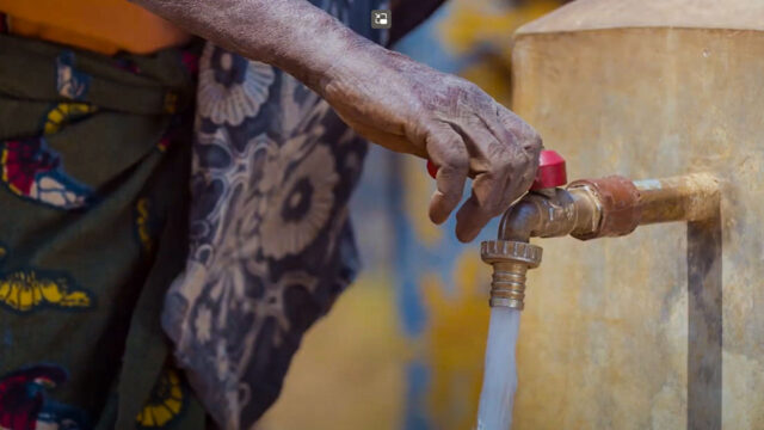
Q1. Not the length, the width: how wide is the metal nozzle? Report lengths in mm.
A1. The metal nozzle: about 34mm.

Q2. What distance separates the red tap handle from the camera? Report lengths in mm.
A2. Maybe 991mm.

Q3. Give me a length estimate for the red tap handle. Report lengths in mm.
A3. Approximately 73mm.

